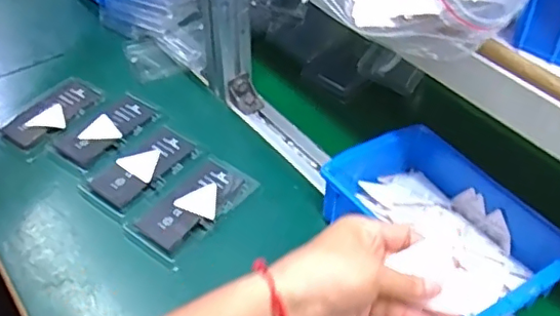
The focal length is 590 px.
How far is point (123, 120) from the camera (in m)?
0.672
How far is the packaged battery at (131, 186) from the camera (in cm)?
63.4
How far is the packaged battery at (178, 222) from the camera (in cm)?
59.2
